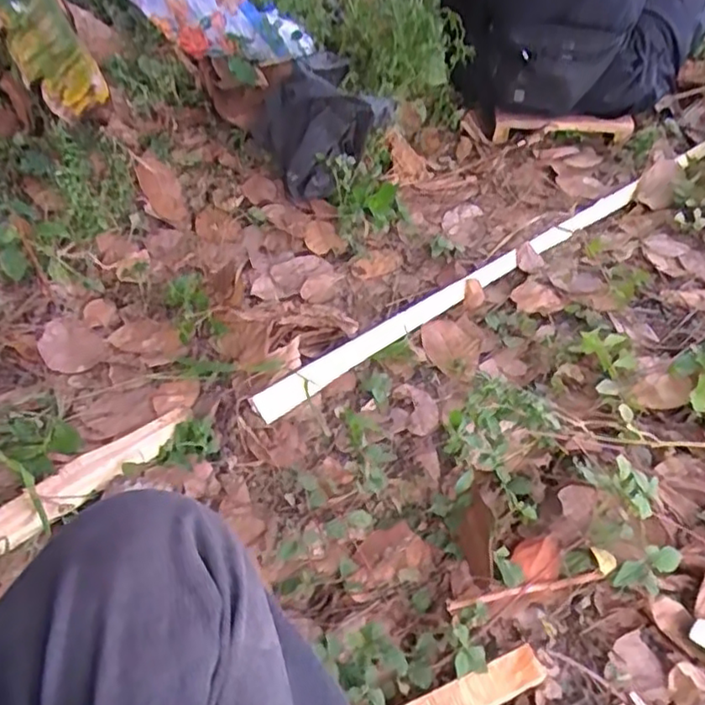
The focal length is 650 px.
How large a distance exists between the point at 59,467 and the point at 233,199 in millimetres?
626

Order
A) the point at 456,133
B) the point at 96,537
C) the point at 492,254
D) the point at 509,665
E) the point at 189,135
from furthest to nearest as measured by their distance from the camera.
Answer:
the point at 456,133 > the point at 189,135 > the point at 492,254 > the point at 509,665 > the point at 96,537

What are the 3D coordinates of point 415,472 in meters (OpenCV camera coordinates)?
(0.080, 0.153, 0.828)

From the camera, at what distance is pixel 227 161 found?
4.415ft

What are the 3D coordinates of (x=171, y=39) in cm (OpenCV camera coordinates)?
(-45.2, -78.4, 161.7)

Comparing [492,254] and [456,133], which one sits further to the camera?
[456,133]

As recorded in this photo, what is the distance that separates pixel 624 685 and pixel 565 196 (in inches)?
36.67

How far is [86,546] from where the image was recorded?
380mm

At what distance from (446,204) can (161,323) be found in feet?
1.994

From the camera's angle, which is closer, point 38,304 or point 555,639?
point 555,639

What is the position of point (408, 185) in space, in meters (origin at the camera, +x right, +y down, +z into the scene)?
(0.114, -0.342, 1.319)

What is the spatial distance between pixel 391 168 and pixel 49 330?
0.735 meters

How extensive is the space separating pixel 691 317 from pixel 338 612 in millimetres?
712

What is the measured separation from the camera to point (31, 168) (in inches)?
46.27

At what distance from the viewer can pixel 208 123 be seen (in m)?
1.404

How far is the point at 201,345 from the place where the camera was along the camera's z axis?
1.002 metres

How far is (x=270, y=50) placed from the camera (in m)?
1.576

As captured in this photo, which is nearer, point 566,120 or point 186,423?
point 186,423

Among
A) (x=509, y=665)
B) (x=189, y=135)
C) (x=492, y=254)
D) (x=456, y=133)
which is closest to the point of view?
(x=509, y=665)

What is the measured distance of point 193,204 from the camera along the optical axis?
50.83 inches

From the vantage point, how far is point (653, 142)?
1.380 meters

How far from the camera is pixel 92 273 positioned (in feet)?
3.431

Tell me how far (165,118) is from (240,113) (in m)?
0.162
